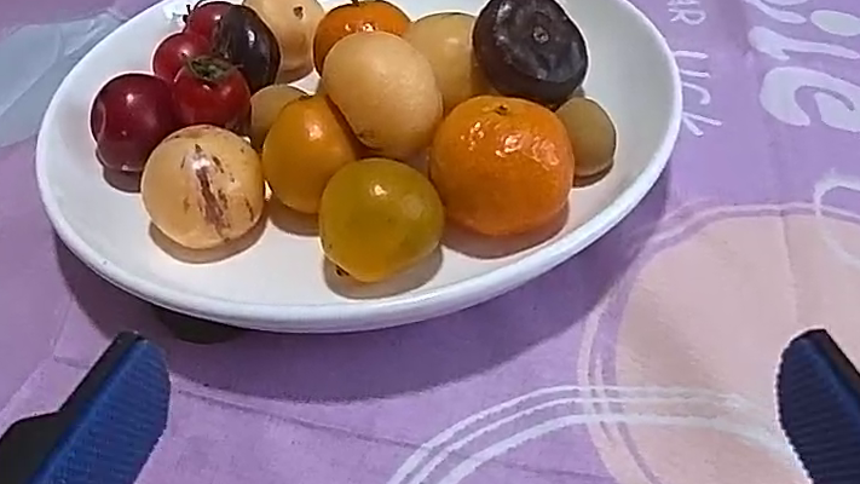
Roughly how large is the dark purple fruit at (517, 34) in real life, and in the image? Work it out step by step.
True span: about 4.4 cm
Endpoints: (490, 0), (567, 97)
Apparent span = sqrt((567 - 490)^2 + (97 - 0)^2) = 124 px
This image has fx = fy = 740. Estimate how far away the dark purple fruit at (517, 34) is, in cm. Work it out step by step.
Depth = focal length * true span / apparent span = 740 * 4.4 / 124 = 26.3 cm
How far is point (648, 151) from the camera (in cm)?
25.0
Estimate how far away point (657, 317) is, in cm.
23.2
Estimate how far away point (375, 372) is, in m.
0.218
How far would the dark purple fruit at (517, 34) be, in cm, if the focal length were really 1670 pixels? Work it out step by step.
Depth = focal length * true span / apparent span = 1670 * 4.4 / 124 = 59.3 cm
